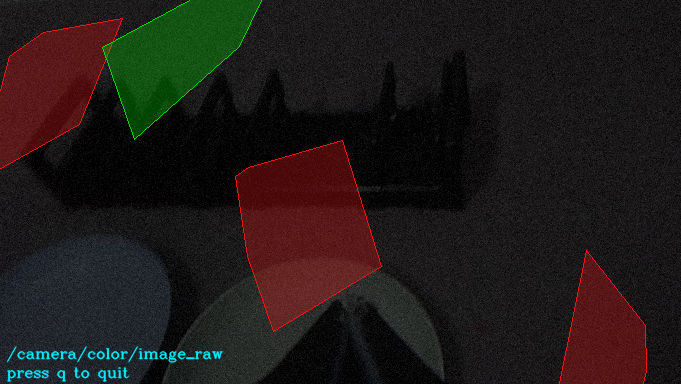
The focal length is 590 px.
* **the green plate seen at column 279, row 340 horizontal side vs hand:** Left.
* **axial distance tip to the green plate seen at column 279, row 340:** 10.9 in.
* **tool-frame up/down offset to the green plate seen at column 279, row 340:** Down by 7.8 in.
